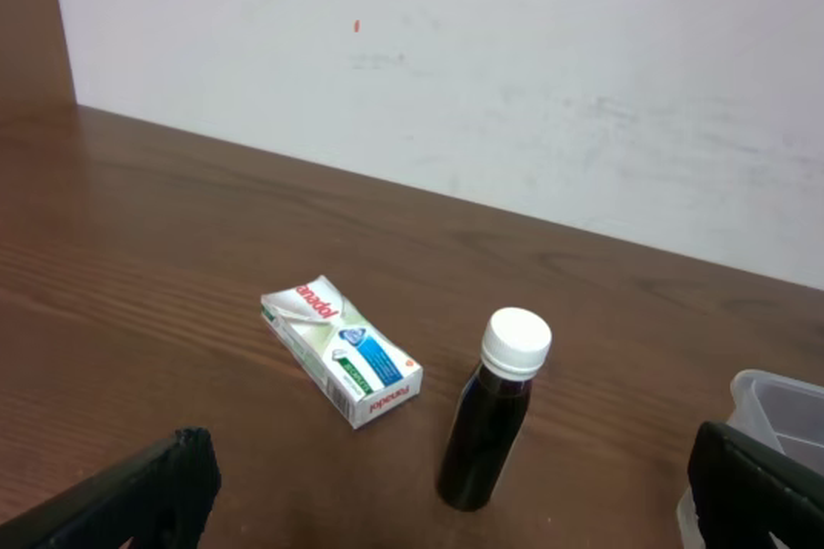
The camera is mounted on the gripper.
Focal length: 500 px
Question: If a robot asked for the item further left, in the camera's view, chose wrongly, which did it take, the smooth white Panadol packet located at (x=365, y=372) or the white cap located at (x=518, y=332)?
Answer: The white cap.

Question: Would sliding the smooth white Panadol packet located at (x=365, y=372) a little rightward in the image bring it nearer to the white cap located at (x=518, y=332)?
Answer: Yes.

